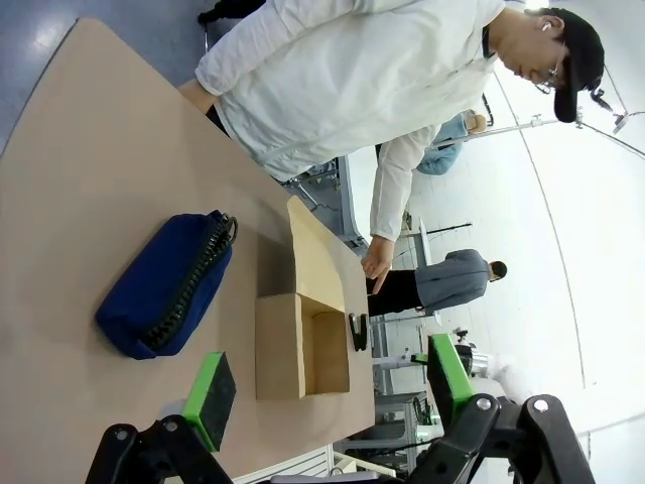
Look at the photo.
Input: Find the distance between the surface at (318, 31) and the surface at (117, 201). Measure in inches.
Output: 17.6 in
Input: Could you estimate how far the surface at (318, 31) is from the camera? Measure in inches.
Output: 22.7 in
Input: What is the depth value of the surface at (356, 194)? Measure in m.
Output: 1.437 m
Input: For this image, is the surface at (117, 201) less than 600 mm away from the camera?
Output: yes
